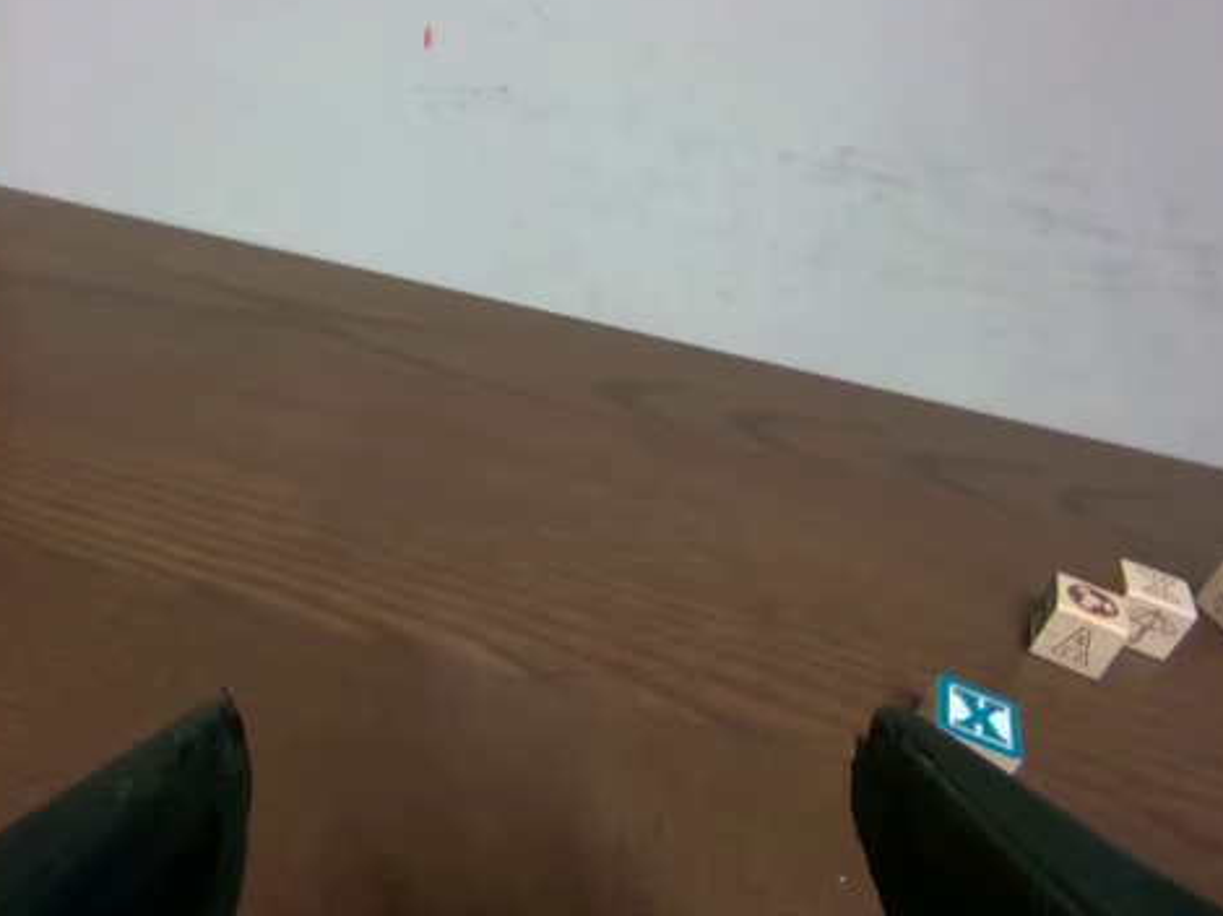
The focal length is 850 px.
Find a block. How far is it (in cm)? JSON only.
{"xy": [1078, 620], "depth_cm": 36.8}
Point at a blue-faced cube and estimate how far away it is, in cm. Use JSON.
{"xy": [974, 711], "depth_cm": 30.4}
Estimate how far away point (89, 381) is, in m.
0.444
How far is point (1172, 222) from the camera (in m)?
0.519
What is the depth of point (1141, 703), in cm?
36.8
